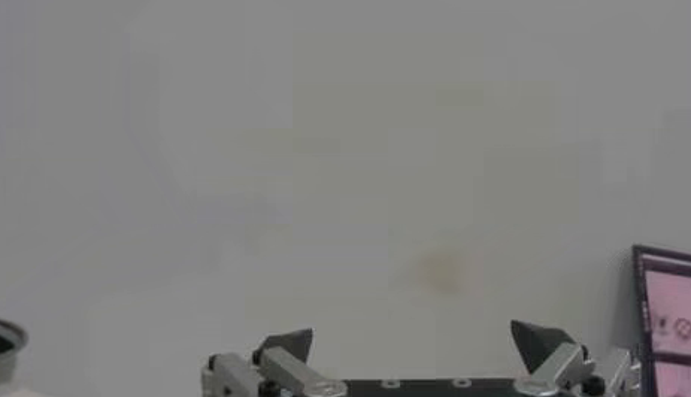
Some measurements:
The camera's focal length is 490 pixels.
1. distance camera point x=142, y=117
(in cm)
approx. 73.0 cm
2. Estimate how far from the lens point x=309, y=27 is. (in cm)
approx. 72.6 cm
3. I need to know if point x=614, y=88 is closer than 36 cm to the camera. True or false?
false
4. Check whether the distance from the camera to point x=158, y=302 exceeds 92 cm. True or false?
false
5. How far is point x=342, y=2 from me, looking through this camera, in cm?
approx. 72.9 cm
6. What depth does the camera see point x=632, y=294 at, in cm?
approx. 69.8 cm
7. How far away does point x=557, y=300 sit from the point where this was shot, in cm?
approx. 69.4 cm
